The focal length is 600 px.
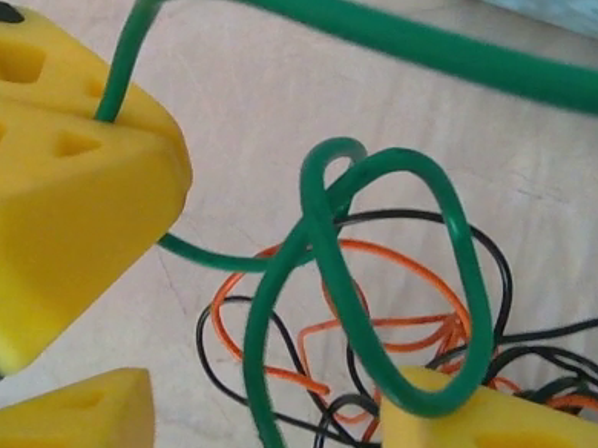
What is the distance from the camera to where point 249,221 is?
24.9 centimetres

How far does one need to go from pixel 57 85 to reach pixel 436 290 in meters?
0.14

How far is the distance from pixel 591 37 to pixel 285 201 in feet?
0.40

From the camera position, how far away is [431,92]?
219mm

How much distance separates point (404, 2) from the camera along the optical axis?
23.6cm

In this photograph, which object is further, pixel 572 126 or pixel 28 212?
pixel 572 126

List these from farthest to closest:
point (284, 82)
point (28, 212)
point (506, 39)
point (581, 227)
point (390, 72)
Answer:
point (284, 82) > point (390, 72) > point (506, 39) > point (581, 227) > point (28, 212)

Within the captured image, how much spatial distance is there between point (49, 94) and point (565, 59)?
169mm

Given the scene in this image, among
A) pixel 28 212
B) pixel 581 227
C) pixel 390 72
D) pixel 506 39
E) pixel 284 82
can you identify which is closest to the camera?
pixel 28 212

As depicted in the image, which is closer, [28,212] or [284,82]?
[28,212]

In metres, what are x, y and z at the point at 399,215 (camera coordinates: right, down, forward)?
(0.035, -0.003, 0.213)

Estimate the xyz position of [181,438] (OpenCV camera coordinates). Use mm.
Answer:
(-46, 82, 238)

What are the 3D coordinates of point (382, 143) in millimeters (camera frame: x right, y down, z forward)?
(31, -30, 224)

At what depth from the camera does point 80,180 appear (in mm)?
76

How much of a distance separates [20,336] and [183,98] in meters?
0.22

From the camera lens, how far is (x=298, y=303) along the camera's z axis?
0.743ft

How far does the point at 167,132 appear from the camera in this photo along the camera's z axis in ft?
0.29

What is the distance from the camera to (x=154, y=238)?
0.301 feet

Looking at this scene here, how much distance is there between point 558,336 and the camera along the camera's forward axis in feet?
0.58

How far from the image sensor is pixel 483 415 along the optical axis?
77 mm

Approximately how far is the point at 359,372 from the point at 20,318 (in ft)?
0.47

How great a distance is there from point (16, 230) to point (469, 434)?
0.194ft

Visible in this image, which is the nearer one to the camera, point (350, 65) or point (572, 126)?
point (572, 126)
